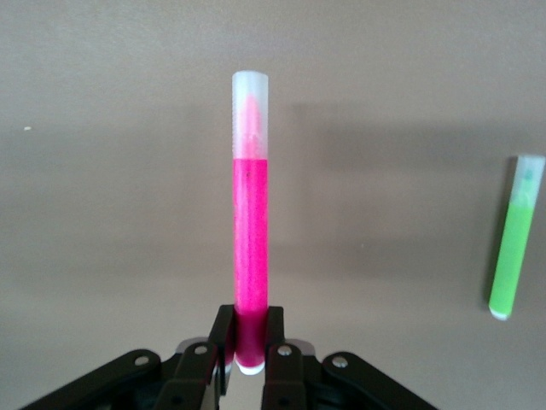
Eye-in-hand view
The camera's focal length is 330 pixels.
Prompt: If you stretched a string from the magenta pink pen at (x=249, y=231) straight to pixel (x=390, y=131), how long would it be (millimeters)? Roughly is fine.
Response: I'd say 144 millimetres.

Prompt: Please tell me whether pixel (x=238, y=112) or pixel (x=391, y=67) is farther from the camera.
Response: It's pixel (x=391, y=67).

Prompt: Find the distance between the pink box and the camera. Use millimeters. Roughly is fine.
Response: I can't see the pink box here.

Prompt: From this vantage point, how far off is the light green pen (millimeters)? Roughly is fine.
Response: 246 millimetres or so.

